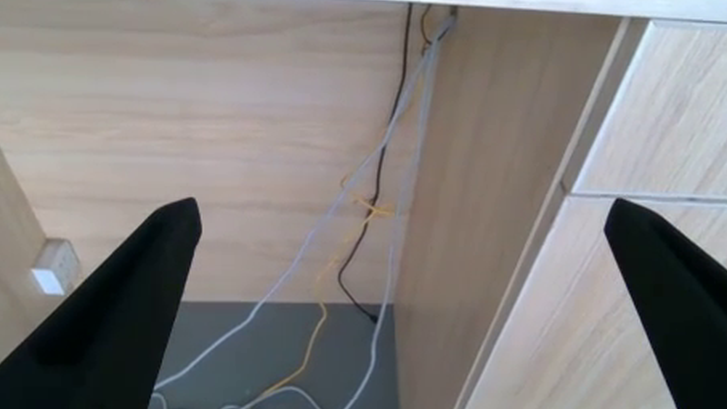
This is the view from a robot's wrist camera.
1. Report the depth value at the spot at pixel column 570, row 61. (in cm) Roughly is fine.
In camera coordinates, the spot at pixel column 570, row 61 has a depth of 37 cm.
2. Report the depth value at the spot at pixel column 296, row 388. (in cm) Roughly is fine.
In camera coordinates, the spot at pixel column 296, row 388 has a depth of 114 cm.
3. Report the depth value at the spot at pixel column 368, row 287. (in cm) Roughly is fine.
In camera coordinates, the spot at pixel column 368, row 287 has a depth of 125 cm.
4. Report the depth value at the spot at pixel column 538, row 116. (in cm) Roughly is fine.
In camera coordinates, the spot at pixel column 538, row 116 has a depth of 43 cm.
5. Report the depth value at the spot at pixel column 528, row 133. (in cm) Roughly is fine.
In camera coordinates, the spot at pixel column 528, row 133 has a depth of 45 cm.
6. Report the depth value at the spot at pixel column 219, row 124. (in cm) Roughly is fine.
In camera coordinates, the spot at pixel column 219, row 124 has a depth of 95 cm.
